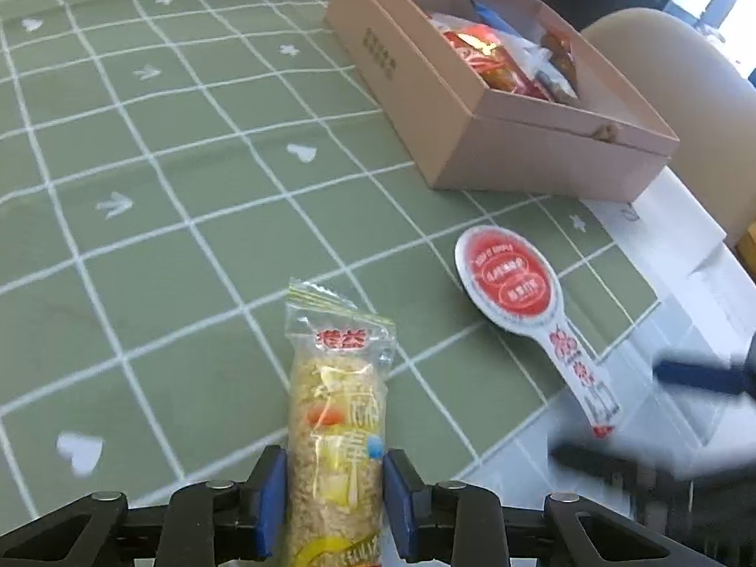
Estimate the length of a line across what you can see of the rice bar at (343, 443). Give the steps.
Actual size ≈ 2.8 cm
Edges: (287, 442), (384, 445)
Size in the image = sqrt((384 - 287)^2 + (445 - 442)^2) = 97 px
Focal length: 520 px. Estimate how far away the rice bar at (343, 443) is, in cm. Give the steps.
Depth = focal length * actual size / size in the image = 520 * 2.8 / 97 = 15.0 cm
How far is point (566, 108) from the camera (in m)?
0.237
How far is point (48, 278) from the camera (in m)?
0.178
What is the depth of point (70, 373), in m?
0.163
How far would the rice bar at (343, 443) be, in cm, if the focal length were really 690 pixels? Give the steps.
Depth = focal length * actual size / size in the image = 690 * 2.8 / 97 = 19.9 cm
